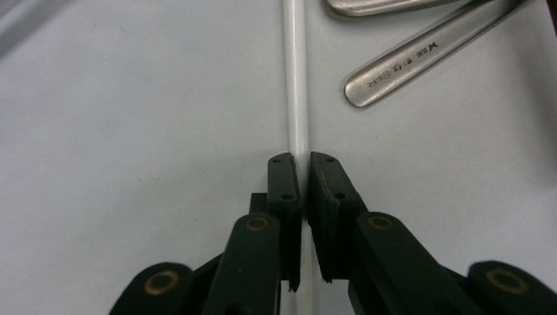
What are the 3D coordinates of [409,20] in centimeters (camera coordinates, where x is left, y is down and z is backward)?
(-5.0, -5.3, -11.1)

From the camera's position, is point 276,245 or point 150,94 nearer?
point 276,245

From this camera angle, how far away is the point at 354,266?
7.2 cm

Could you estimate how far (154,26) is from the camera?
0.107m

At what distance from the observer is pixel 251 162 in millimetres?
109

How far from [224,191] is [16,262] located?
80 millimetres

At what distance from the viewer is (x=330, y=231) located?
0.073 metres

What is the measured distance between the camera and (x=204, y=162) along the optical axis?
0.356 ft

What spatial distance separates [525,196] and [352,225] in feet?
0.296

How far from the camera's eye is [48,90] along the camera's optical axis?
0.105 m

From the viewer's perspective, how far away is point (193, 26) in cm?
10.8

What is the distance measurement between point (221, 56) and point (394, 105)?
0.068 m

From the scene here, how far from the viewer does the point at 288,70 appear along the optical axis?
4.30 inches

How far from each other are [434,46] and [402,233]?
8.1cm

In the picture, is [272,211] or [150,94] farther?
[150,94]

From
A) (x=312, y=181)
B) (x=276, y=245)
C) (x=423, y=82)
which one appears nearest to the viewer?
(x=276, y=245)

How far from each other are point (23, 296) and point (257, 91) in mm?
114

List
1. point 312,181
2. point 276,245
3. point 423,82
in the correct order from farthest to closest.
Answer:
point 423,82
point 312,181
point 276,245

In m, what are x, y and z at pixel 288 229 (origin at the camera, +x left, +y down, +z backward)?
(-0.003, 0.018, -0.073)

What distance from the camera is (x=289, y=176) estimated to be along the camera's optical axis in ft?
0.276

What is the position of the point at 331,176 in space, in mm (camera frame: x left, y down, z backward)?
(-15, 5, -82)

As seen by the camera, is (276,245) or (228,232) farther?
(228,232)

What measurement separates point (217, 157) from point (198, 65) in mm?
35
